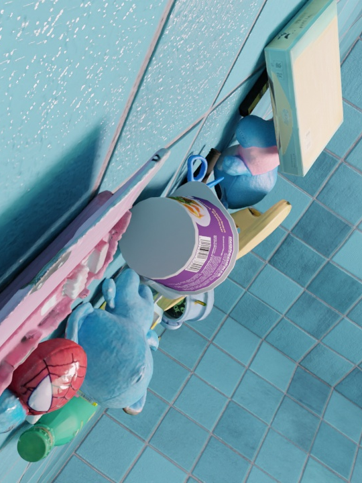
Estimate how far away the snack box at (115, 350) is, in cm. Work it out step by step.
Opposite edges: (105, 310), (105, 408)
Actual span across the line of sight ≈ 13.3 cm
Apparent span = 408 − 310 = 98 px
Focal length ≈ 620 px
Depth = focal length × actual span ÷ apparent span = 620 × 13.3 ÷ 98 = 84.1 cm
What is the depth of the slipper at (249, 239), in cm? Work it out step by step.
Opposite edges: (158, 305), (281, 200)
Actual span across the line of sight ≈ 25.3 cm
Apparent span = √((281 − 158)² + (305 − 200)²) = 162 px
Depth = focal length × actual span ÷ apparent span = 620 × 25.3 ÷ 162 = 96.8 cm
